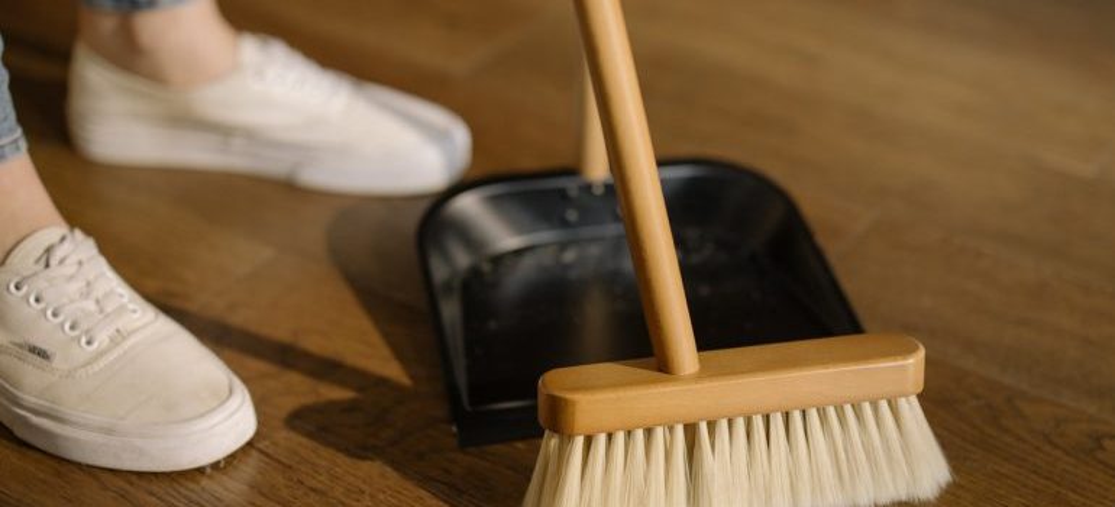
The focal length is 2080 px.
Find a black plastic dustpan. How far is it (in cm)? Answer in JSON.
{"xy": [584, 280], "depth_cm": 129.1}
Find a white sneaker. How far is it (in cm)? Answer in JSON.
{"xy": [271, 123], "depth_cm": 135.8}
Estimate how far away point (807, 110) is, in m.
1.48
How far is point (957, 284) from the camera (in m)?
1.29
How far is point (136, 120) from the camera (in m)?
1.36
